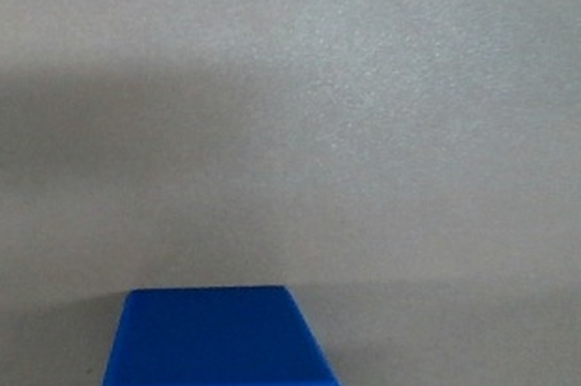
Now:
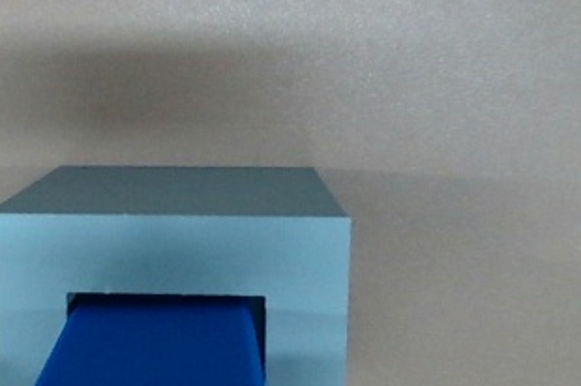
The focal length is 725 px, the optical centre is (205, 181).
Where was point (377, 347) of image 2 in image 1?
out of view
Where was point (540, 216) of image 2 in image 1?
out of view
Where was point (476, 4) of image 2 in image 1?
out of view
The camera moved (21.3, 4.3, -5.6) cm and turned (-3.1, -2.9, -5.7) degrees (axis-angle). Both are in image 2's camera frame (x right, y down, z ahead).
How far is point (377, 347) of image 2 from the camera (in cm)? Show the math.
In image 1: out of view, so can't triangulate
Depth by eye ≈ 26.1 cm
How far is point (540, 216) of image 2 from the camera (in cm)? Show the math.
In image 1: out of view, so can't triangulate
Depth by eye ≈ 25.2 cm
